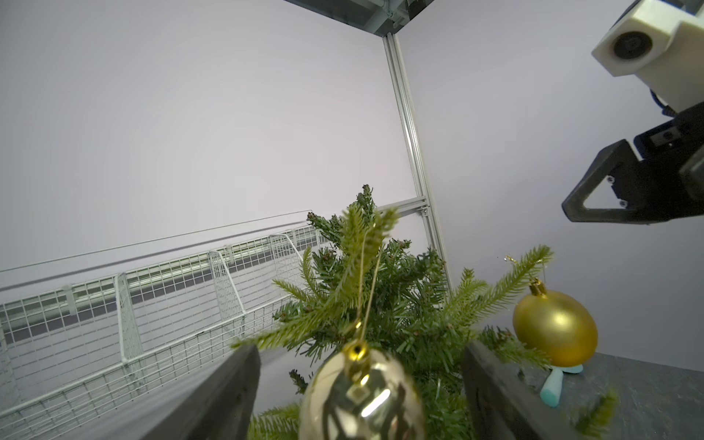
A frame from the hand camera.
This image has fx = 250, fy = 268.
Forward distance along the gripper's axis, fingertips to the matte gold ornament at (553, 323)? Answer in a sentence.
Only counting the approach direction, the matte gold ornament at (553, 323) is forward of the fingertip plane by 0.078 m.
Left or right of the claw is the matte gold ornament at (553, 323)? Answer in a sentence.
Measured against the claw, the matte gold ornament at (553, 323) lies right.
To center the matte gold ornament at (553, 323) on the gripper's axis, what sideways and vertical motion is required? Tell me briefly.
You'd move 0.159 m right and 0.072 m down.
